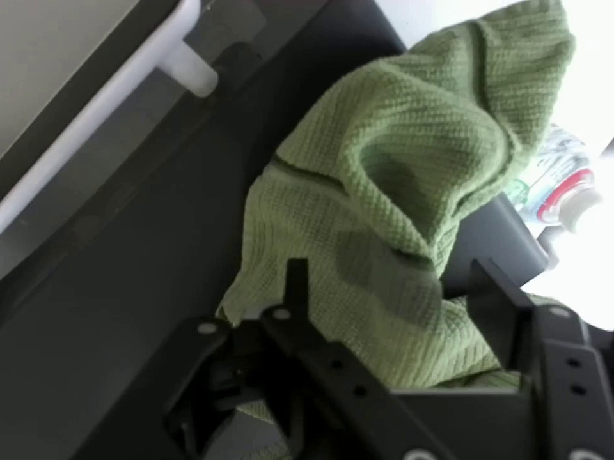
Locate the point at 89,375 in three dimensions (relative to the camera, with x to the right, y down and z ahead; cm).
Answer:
(-11.4, 7.7, 24.6)

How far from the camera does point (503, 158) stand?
16.1 cm

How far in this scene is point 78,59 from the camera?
34.0cm

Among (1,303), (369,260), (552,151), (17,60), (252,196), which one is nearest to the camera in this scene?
(369,260)

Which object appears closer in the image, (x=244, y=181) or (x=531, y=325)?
(x=531, y=325)

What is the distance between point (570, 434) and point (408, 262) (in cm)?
9.1

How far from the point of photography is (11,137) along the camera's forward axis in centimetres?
36.1

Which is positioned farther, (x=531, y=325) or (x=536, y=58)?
(x=536, y=58)

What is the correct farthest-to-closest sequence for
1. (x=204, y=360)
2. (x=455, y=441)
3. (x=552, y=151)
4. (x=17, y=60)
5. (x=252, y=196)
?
(x=17, y=60) > (x=552, y=151) > (x=252, y=196) > (x=204, y=360) > (x=455, y=441)

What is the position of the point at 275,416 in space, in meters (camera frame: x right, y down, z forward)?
(-0.008, 0.048, 0.119)

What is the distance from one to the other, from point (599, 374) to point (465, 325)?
0.078 metres

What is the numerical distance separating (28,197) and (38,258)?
0.054 m

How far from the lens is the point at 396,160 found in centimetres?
16.7

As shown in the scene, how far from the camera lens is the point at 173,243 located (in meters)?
0.209

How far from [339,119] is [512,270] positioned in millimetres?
130

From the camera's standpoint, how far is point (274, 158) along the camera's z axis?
0.189 metres

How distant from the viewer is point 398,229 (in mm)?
157

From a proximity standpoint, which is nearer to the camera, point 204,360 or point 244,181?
point 204,360

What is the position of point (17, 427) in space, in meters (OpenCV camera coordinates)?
(-0.159, 0.109, 0.257)

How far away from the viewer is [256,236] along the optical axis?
7.86 inches

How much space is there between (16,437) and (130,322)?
107 mm

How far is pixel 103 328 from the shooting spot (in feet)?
0.751

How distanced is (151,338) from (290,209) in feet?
0.363
